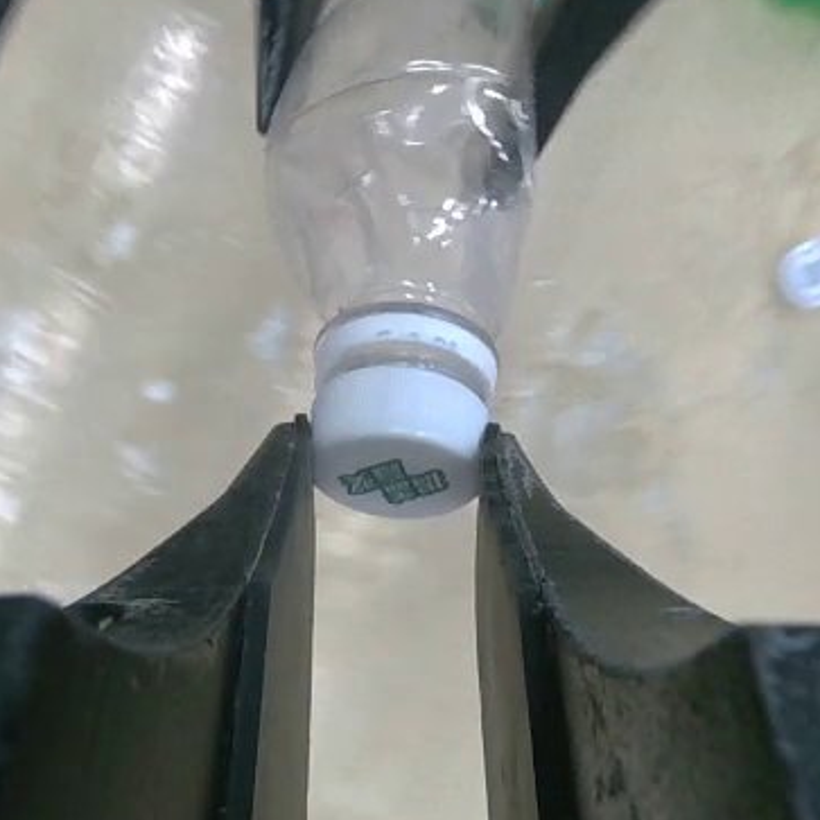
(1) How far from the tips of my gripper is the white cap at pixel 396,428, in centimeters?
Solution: 1.7 centimeters
